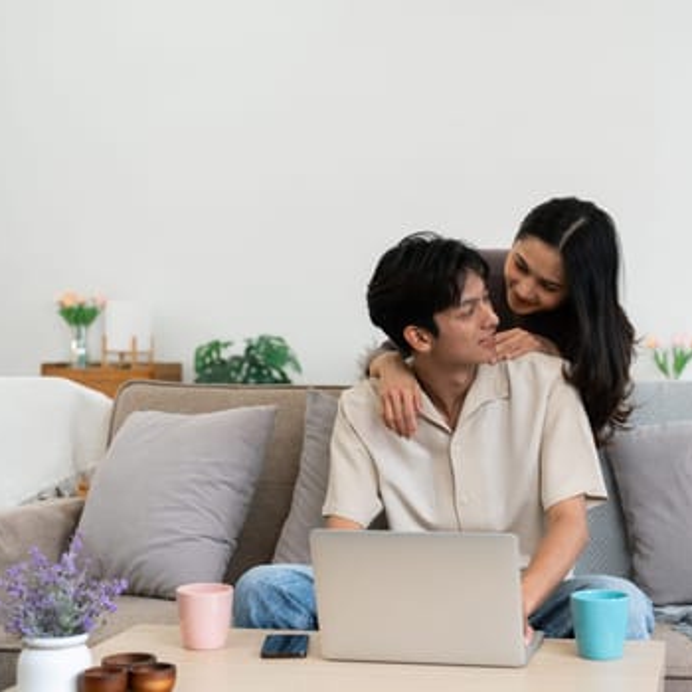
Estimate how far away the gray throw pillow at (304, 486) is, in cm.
267.9
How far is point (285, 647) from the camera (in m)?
1.775
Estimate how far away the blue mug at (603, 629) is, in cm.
170.1
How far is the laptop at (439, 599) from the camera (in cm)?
169.4
